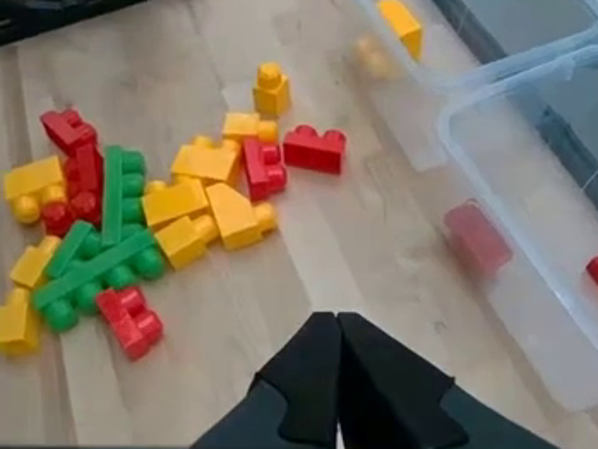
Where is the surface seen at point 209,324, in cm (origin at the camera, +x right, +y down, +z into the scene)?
(-8.4, 9.5, 51.8)

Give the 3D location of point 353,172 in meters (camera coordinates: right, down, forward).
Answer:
(0.059, -0.056, 0.600)

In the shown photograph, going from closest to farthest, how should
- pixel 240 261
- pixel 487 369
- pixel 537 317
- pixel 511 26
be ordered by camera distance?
pixel 537 317 < pixel 487 369 < pixel 240 261 < pixel 511 26

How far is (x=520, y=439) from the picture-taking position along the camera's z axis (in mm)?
60

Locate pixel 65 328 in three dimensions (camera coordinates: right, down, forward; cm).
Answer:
(-22.0, 9.8, 51.3)

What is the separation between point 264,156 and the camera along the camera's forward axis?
0.591 metres

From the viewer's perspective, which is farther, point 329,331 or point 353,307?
point 353,307

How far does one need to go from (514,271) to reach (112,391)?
14.15 inches

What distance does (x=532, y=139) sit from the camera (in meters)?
0.601

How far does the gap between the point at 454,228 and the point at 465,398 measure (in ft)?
1.593

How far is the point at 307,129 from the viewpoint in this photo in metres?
0.608

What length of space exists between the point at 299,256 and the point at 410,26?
0.962ft

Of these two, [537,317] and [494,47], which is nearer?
[537,317]

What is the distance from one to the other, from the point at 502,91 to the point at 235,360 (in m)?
0.325

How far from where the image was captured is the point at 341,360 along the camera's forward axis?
84mm

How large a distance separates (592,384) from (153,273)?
0.384 metres

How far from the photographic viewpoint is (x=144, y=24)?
0.751m

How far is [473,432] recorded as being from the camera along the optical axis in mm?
60

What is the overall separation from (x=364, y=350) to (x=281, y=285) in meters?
0.452

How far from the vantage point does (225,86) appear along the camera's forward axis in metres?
0.681

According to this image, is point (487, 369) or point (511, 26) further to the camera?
point (511, 26)

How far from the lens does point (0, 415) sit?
0.483 meters

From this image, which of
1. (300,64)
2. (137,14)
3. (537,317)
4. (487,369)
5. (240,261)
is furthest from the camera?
(137,14)
